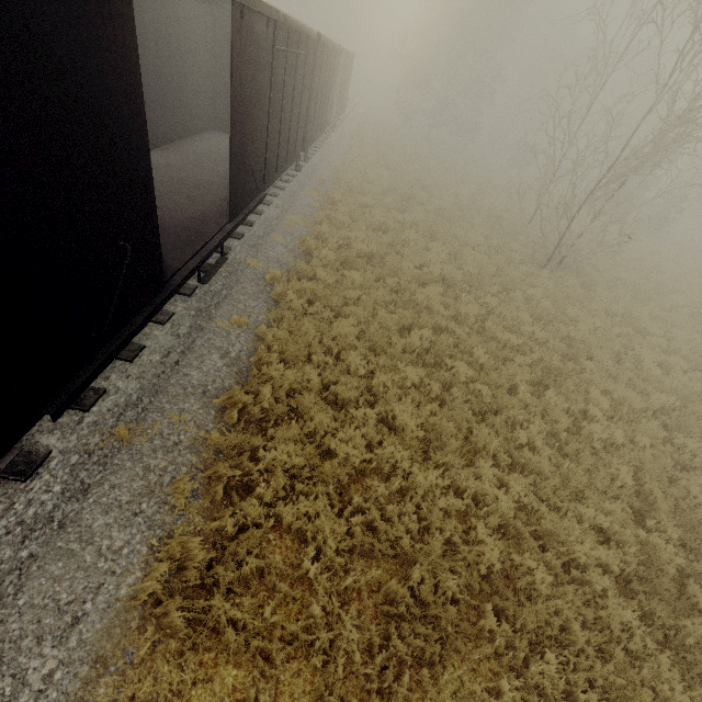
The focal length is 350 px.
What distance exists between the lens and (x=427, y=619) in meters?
4.03

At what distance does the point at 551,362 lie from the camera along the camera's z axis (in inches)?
348

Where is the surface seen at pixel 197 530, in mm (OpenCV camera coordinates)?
(-1909, 2237, 4379)

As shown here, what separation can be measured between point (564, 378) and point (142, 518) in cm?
912

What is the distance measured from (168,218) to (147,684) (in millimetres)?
6890

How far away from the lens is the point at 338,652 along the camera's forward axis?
3.73m

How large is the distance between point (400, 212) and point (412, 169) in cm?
1026

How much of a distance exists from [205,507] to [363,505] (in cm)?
216

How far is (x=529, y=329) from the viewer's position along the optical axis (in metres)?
9.68

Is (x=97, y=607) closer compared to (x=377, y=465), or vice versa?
(x=97, y=607)

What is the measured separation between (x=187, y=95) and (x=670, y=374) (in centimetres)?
1679

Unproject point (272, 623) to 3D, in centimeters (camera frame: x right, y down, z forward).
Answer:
(-90, 312, 402)

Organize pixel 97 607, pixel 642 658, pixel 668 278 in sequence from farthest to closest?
pixel 668 278
pixel 642 658
pixel 97 607

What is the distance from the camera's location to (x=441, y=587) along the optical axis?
4.55 metres

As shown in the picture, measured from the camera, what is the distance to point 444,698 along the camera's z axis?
3.78 metres

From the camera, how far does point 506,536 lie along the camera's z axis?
5.50 metres

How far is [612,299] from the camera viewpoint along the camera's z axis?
13477 mm

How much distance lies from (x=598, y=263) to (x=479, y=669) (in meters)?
17.4

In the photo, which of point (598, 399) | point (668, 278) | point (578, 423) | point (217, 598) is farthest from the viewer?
point (668, 278)

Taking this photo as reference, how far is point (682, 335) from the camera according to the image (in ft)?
39.5

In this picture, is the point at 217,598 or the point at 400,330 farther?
the point at 400,330

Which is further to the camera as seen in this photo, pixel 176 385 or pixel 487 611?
pixel 176 385

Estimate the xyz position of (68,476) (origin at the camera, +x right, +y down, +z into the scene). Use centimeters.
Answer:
(-331, 147, 411)
